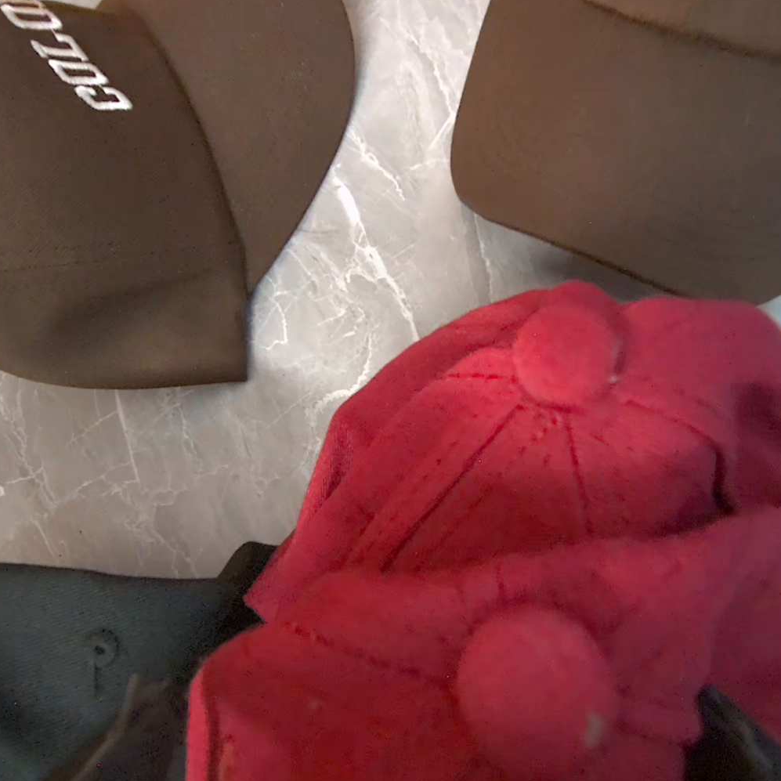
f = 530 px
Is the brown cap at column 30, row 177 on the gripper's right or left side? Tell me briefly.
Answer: The brown cap at column 30, row 177? left.
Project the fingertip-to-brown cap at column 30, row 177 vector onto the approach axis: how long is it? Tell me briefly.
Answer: Still 124 mm.
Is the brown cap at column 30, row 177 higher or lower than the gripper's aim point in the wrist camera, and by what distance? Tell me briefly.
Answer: Target offset 76 mm up.
